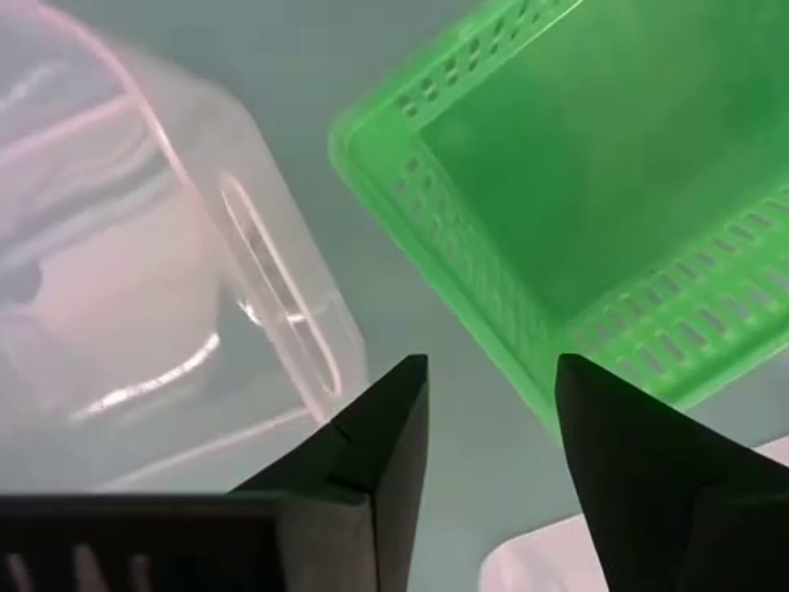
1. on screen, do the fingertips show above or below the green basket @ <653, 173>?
below
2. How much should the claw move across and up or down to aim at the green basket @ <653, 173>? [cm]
5.5 cm to the right; 3.1 cm up
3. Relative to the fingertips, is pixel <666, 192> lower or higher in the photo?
higher
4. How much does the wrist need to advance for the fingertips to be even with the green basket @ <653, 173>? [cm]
8.3 cm
